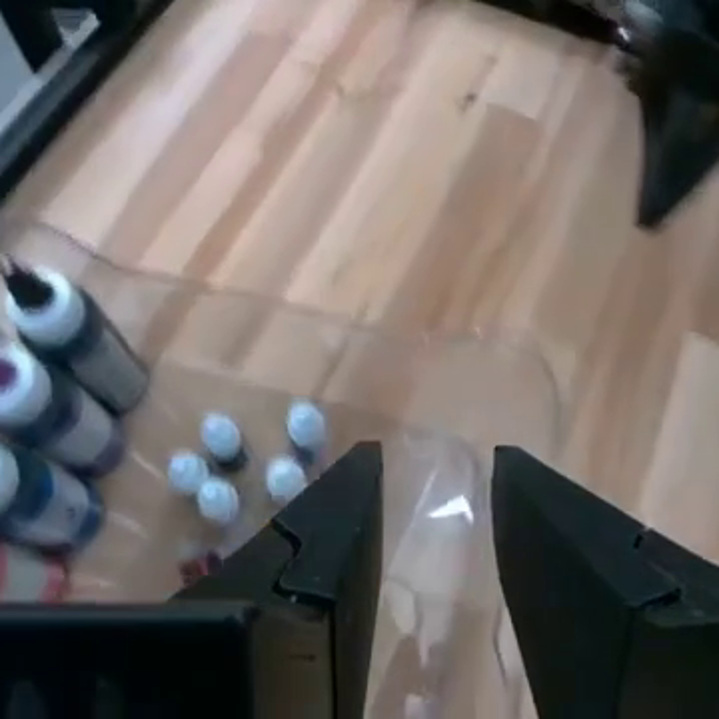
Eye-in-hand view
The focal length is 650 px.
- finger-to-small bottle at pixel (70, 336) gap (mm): 219
